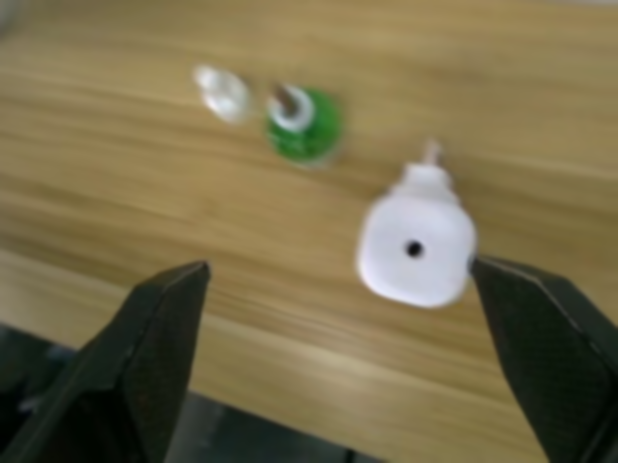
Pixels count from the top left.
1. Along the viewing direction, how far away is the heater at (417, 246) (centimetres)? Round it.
16 centimeters
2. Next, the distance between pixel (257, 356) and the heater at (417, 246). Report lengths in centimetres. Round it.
14 centimeters
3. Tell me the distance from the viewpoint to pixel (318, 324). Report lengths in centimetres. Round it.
24 centimeters
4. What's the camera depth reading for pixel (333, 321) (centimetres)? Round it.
24 centimeters
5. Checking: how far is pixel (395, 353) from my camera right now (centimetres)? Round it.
23 centimeters
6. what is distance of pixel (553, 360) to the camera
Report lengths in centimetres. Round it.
7 centimeters
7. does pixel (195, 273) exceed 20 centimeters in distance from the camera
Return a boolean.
False
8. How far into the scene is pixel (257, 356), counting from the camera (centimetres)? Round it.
25 centimeters
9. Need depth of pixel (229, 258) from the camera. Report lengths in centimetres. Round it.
25 centimeters
